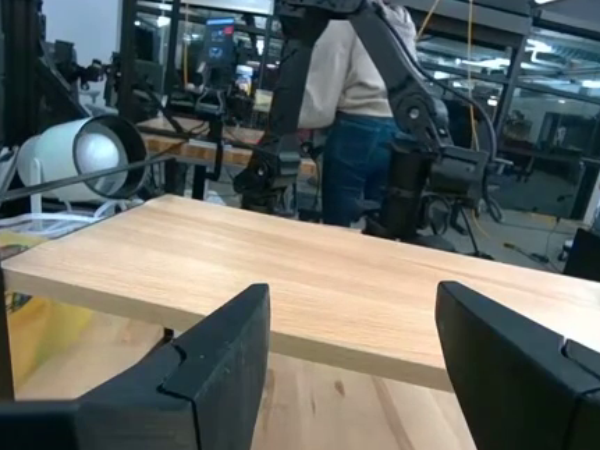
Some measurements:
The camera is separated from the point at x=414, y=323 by 245 mm.
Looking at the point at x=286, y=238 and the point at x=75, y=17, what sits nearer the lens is the point at x=286, y=238.
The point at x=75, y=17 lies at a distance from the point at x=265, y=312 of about 3485 mm.
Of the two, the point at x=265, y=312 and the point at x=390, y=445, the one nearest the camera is the point at x=265, y=312.
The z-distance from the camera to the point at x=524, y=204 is 4289 mm.
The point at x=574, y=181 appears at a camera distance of 4154 mm.
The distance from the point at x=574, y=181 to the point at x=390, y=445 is 4593 mm.
